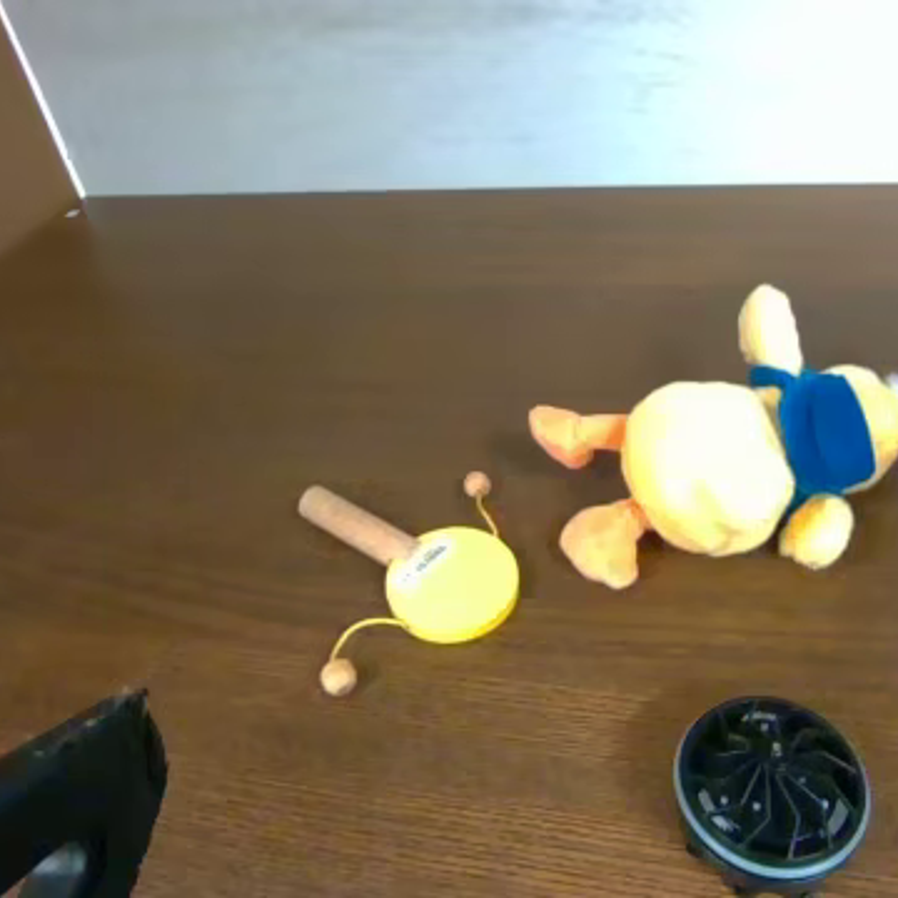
As the wrist camera sees it, which direction, right or left, takes the gripper away from contact with the black ribbed wheel at (772, 777)? left
To list the rattle at (455, 564) after the black ribbed wheel at (772, 777) when naming things across the image from one edge to the other, which edge, right or left, do you begin at? right
With image rows numbered from the top starting at zero, is the row number of the black ribbed wheel at (772, 777) smaller than that of the rattle at (455, 564)? no
